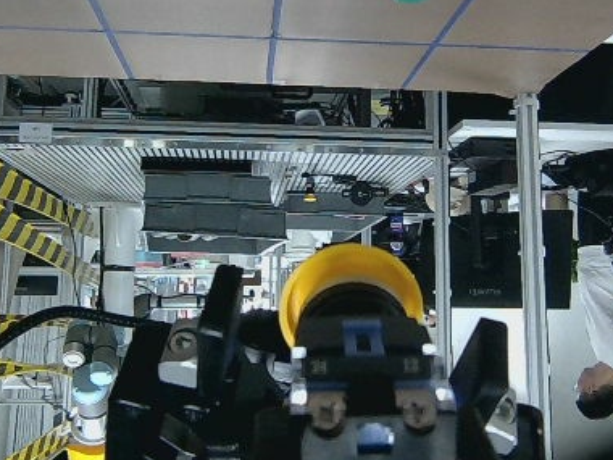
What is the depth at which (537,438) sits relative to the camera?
0.915 feet

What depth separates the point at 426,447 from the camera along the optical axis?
0.136 metres

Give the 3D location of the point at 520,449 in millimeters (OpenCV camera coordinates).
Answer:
(77, 79, 276)

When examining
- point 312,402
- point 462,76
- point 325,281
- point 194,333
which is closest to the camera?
point 312,402

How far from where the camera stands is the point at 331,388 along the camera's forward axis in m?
0.142

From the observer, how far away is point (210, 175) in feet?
6.922

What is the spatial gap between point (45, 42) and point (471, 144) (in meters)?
1.367

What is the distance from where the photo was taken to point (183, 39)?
3.584 ft

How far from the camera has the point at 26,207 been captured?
2468 millimetres

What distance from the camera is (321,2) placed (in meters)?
0.946

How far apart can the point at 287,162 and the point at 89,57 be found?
3.282 ft

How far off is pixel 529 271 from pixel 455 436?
1218 millimetres

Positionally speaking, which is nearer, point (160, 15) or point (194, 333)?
point (194, 333)

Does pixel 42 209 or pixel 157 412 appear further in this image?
pixel 42 209

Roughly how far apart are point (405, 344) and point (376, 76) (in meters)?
1.150

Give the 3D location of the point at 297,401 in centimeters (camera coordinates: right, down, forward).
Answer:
(-0.2, 3.2, 14.1)

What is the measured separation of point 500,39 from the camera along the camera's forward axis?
107.6 cm

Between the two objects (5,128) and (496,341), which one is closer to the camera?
(496,341)

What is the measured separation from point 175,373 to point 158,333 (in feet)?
0.101

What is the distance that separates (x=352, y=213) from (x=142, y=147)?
889 millimetres

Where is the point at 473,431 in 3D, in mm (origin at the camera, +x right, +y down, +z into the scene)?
(32, 39, 148)

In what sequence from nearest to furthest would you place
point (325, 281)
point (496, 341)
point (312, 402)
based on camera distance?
point (312, 402)
point (325, 281)
point (496, 341)

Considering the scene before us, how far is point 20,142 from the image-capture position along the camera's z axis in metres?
1.903
